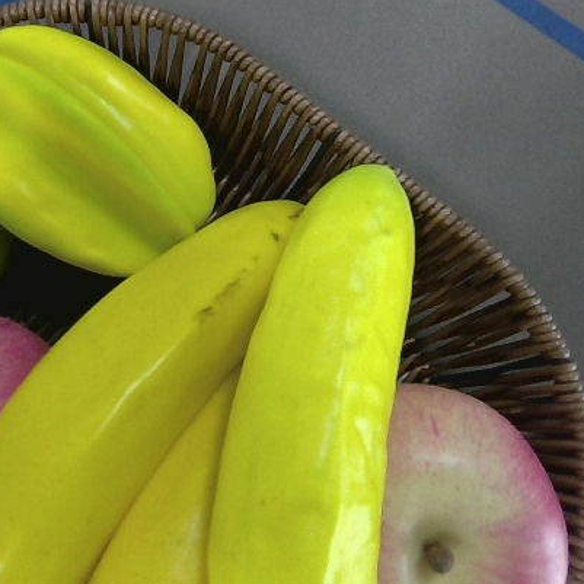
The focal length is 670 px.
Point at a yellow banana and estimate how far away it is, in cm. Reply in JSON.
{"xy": [297, 504], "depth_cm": 12.9}
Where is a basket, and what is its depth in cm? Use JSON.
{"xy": [482, 337], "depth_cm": 24.1}
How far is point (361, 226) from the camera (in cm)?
16.5
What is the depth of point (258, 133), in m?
0.26
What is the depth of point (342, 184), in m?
0.18
